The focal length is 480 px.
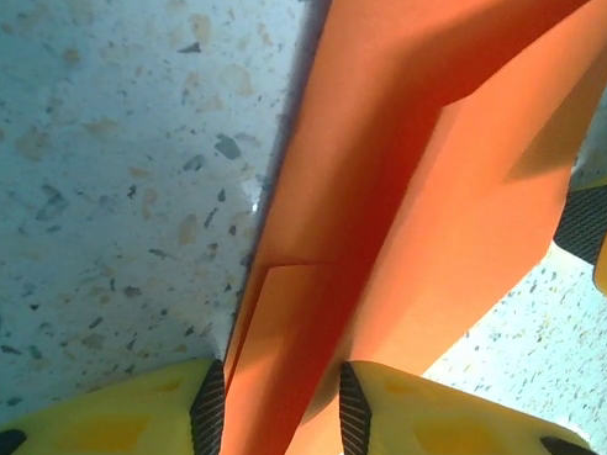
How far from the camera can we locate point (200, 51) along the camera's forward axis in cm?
6.7

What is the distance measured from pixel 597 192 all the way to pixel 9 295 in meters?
0.140

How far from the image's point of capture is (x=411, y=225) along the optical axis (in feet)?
0.321

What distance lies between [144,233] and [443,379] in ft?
0.340

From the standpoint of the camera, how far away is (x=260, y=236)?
0.086m

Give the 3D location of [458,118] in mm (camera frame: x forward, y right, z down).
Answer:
(94, 30, -21)

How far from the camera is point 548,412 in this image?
0.198 metres

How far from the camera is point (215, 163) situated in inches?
2.96

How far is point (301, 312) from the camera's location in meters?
0.097

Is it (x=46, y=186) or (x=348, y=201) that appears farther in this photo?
(x=348, y=201)

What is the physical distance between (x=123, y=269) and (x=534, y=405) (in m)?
0.173

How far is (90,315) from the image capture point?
7.4 centimetres

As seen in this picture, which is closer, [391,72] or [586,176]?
[391,72]

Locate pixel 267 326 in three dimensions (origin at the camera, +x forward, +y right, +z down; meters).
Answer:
(0.094, -0.007, 0.019)

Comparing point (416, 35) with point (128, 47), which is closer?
point (128, 47)

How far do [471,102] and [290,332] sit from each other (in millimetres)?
58

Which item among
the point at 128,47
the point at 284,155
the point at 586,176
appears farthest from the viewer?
the point at 586,176

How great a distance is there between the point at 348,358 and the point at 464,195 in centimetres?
4.4

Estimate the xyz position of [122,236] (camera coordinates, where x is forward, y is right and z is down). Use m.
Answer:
(0.072, -0.028, 0.001)

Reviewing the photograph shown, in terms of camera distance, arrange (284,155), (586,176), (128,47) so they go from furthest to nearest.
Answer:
(586,176) → (284,155) → (128,47)

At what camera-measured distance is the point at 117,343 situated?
0.259 ft

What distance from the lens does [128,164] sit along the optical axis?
68 millimetres

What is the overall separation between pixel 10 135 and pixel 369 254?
0.066 metres
